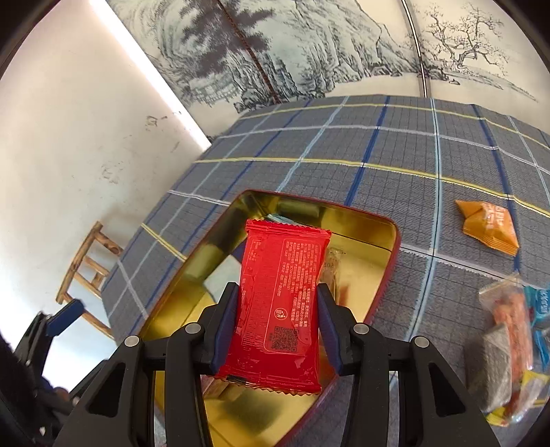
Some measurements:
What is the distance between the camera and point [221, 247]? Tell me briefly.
The distance between the lens and point [221, 247] is 23.7 centimetres.
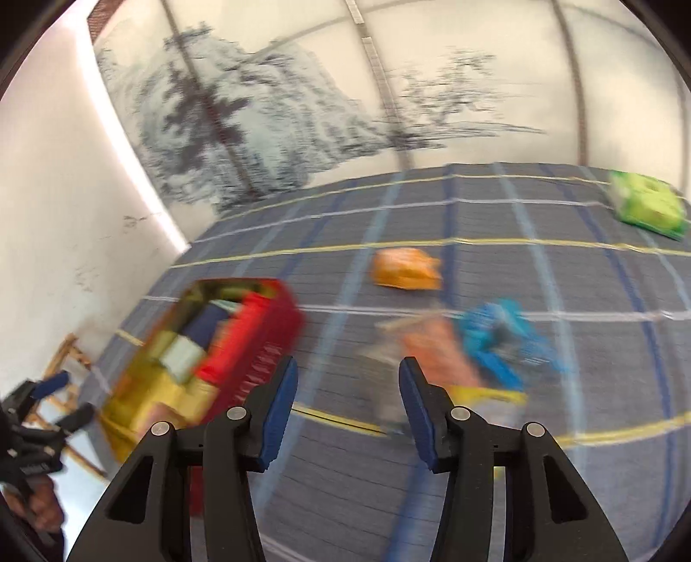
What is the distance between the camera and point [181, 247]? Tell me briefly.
The distance between the lens and point [181, 247] is 107.2 centimetres.
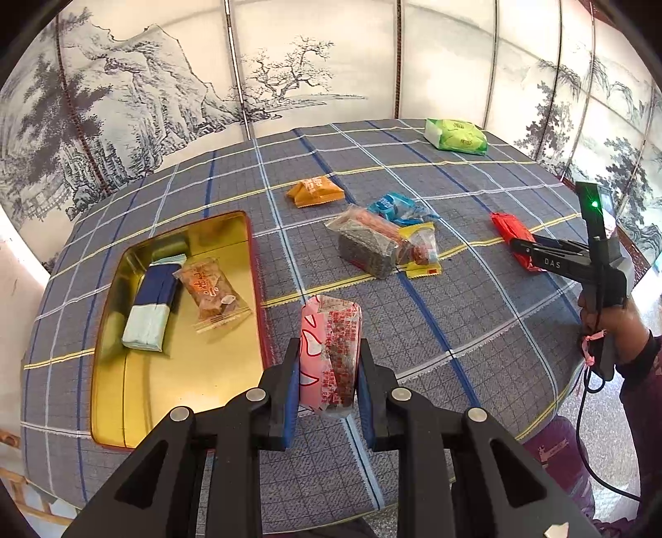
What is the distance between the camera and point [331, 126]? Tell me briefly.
The distance between the lens and point [331, 126] is 57.7 centimetres.
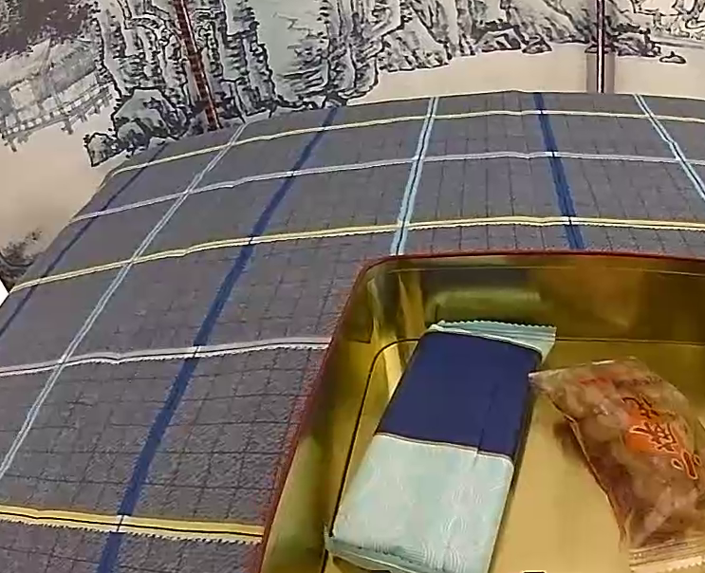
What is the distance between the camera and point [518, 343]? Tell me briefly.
The distance between the lens and point [518, 343] is 23.9 centimetres.
